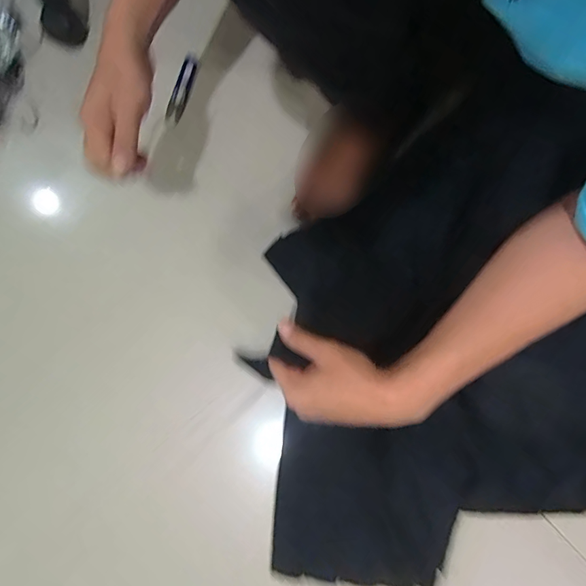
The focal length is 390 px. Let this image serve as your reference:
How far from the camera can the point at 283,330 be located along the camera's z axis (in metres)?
0.430

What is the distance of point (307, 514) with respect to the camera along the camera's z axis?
530mm

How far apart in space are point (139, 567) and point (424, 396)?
49.5cm

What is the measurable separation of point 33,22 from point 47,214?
0.365 meters

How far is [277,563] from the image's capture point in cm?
51.6

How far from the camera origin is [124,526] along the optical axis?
1.875ft

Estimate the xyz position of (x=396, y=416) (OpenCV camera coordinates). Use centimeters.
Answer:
(9.7, 11.5, 36.7)

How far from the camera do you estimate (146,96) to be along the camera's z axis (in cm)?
41.1

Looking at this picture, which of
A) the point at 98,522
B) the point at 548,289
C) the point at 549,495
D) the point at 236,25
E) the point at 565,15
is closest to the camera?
the point at 565,15

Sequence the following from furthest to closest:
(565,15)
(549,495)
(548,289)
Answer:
(549,495)
(548,289)
(565,15)

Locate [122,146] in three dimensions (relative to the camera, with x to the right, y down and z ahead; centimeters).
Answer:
(-17.8, -15.4, 41.3)

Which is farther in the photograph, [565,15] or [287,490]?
[287,490]

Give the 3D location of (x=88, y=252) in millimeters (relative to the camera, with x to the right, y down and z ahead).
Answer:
(-427, -85, 823)

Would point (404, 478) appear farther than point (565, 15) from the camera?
Yes

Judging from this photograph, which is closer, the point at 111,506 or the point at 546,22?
the point at 546,22

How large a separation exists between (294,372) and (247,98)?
0.452 m

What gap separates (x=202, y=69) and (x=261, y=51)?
0.101 meters

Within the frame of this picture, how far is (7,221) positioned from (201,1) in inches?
22.11

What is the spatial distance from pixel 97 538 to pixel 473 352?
22.20 inches

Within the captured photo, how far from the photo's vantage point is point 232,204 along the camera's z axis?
61.8 cm

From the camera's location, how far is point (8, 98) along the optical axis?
2.065ft

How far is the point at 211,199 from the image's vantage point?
24.26 inches

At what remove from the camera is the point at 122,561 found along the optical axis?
55.7 cm
